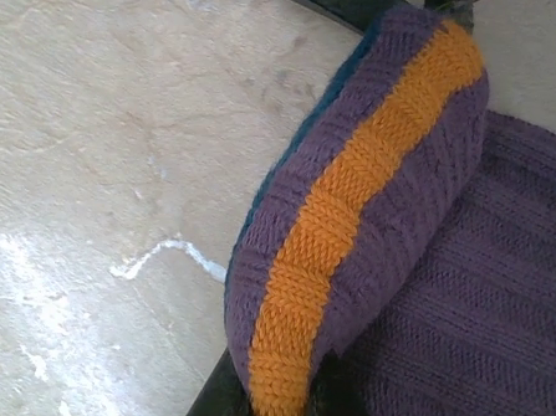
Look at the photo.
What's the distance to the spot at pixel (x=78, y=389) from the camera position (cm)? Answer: 11.1
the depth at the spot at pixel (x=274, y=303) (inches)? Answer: 2.9
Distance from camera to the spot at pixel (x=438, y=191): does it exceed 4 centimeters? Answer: yes
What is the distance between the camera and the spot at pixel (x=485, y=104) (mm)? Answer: 97
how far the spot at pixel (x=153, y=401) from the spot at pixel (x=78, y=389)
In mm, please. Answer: 17
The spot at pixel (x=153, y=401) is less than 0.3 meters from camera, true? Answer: yes
